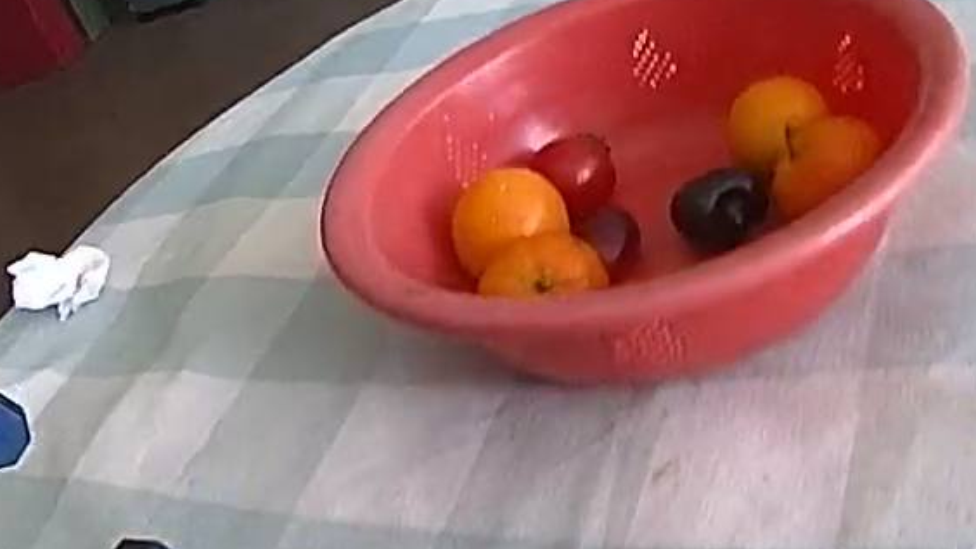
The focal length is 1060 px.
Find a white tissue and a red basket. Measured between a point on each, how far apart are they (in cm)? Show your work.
White tissue: pixel (45, 283), depth ≈ 44.8 cm
Red basket: pixel (641, 64), depth ≈ 39.0 cm
Difference across the image ≈ 28.1 cm
Depth difference = 44.8 - 39.0 = 5.8 cm
Total distance = √(difference across the image² + depth difference²) = √(28.1² + 5.8²) = 28.7 cm
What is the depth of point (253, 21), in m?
2.313
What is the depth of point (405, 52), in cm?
55.2
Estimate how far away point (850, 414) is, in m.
0.265
